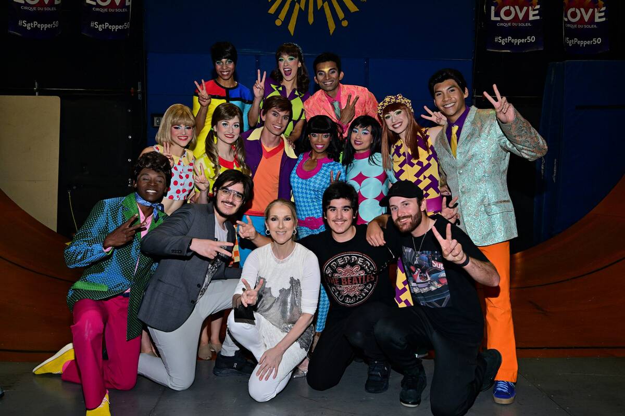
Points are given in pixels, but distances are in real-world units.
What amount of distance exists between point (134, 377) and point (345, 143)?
6.36 feet

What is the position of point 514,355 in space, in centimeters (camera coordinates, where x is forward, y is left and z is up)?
(301, -108, -79)

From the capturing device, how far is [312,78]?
22.9 ft

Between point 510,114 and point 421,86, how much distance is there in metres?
4.35

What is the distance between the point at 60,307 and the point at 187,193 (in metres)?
1.53

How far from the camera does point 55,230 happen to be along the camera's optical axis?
282 inches

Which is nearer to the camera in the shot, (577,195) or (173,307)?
(173,307)

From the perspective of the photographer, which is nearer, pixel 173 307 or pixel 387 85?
pixel 173 307

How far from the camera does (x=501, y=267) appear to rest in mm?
3096

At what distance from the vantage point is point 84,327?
276 cm

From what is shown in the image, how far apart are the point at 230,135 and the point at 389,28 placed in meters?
4.06

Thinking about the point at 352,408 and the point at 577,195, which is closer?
the point at 352,408

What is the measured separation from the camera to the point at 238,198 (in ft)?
10.4

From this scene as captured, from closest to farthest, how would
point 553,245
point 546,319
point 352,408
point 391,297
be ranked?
point 352,408 → point 391,297 → point 546,319 → point 553,245

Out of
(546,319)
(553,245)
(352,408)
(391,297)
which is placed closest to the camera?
(352,408)

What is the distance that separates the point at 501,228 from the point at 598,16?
5322 mm

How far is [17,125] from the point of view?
7062 millimetres

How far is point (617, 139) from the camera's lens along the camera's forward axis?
668 centimetres

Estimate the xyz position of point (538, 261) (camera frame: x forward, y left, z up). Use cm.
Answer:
(570, -229, -54)

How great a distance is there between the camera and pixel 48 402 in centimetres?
286

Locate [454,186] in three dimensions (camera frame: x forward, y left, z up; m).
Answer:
(3.21, -0.81, 0.12)

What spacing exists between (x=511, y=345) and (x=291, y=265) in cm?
127

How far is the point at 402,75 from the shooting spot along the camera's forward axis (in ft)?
23.2
